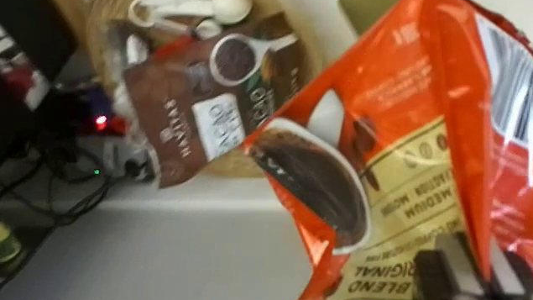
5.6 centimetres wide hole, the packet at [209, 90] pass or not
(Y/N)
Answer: N
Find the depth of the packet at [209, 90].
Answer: 61 centimetres
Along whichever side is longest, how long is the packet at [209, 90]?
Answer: 17 centimetres
